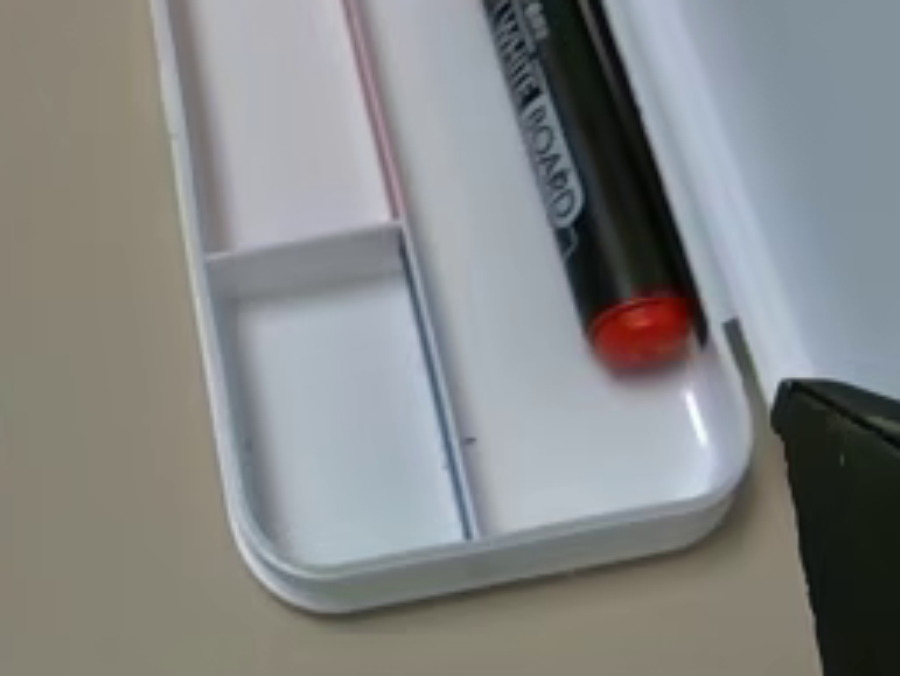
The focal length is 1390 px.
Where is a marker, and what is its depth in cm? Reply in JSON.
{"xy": [618, 250], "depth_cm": 22.9}
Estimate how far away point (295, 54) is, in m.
0.271
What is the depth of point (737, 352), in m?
0.230
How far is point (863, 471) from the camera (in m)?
0.106
